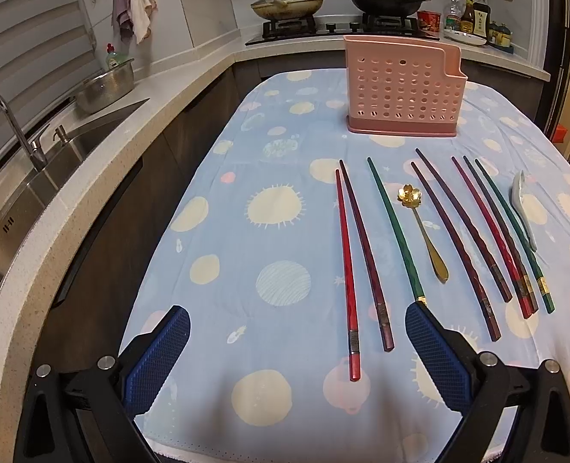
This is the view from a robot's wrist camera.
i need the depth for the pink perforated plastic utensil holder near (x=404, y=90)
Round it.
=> 31 centimetres
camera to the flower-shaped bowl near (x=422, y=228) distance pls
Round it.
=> 24 centimetres
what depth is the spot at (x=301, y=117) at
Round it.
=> 43 centimetres
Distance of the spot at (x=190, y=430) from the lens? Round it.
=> 15 centimetres
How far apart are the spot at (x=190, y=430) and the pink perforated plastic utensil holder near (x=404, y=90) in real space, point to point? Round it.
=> 46 centimetres
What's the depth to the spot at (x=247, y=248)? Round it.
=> 26 centimetres
